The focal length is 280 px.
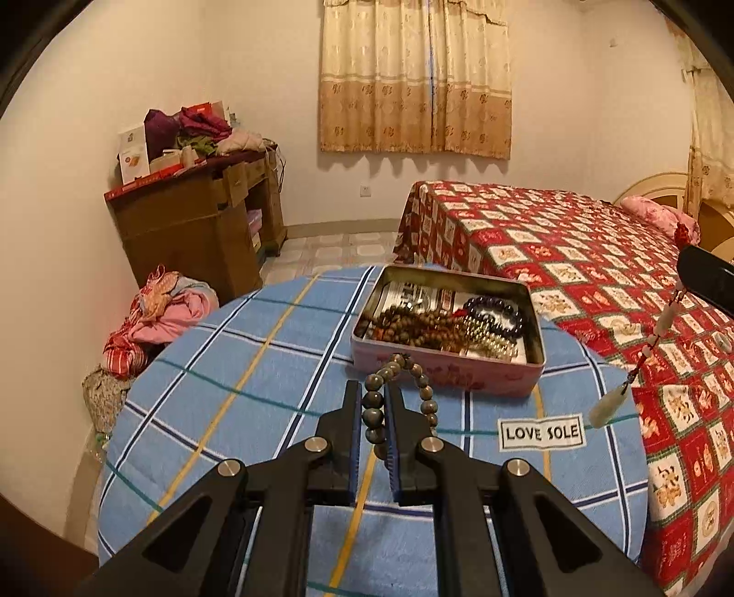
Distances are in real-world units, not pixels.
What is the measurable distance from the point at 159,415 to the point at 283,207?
2143mm

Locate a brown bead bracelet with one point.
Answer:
(425,390)

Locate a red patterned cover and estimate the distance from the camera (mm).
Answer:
(574,257), 527 mm

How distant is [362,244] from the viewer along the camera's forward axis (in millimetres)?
2066

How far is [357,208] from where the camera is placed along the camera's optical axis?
2.148 metres

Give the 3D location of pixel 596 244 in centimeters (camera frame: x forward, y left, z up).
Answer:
(65.5, -71.1, 22.6)

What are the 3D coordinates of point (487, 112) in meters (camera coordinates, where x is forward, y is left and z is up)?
(1.610, -0.902, 1.568)

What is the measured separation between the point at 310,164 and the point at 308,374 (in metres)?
2.036

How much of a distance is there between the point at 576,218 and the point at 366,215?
5.378 feet

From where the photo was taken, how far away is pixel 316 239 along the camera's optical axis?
7.113ft

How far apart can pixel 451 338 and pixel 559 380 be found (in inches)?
5.36

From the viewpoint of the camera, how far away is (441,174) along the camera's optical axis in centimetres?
200.7

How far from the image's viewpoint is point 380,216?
7.216 feet

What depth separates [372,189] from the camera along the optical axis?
206.0 centimetres

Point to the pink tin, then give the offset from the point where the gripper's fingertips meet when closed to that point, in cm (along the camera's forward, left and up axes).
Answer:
[477,381], offset (12.8, -10.6, -2.9)

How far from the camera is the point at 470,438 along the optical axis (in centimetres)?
22.5

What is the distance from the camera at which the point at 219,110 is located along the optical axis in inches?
49.49

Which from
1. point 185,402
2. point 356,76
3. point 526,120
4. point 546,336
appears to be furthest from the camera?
point 526,120

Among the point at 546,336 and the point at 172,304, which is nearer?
the point at 546,336

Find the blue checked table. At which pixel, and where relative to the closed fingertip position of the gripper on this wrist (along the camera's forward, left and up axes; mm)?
[220, 367], offset (164, 174, -25)

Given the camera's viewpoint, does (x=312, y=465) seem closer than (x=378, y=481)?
Yes
